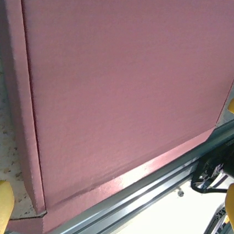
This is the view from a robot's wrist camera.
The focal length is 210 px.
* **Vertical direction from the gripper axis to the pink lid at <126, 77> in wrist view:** Up
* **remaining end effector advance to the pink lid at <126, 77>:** 5.2 cm
